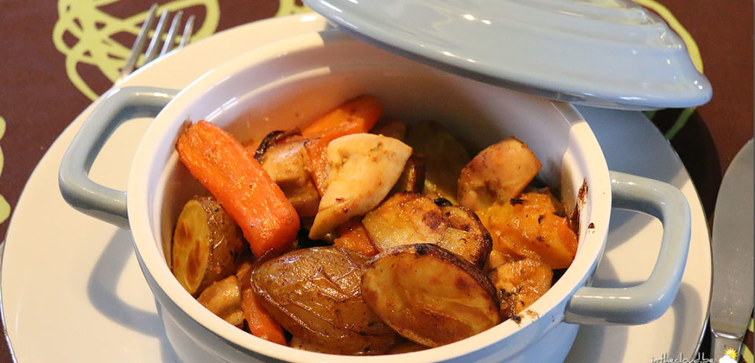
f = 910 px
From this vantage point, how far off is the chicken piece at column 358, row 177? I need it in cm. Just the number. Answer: 23.8
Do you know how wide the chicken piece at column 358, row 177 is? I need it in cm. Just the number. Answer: 1.9
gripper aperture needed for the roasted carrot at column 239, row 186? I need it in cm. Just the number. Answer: 1.4
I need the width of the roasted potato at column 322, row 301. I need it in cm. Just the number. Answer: 2.4
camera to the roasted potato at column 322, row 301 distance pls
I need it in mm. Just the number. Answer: 216
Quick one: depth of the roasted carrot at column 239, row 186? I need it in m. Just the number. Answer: 0.237
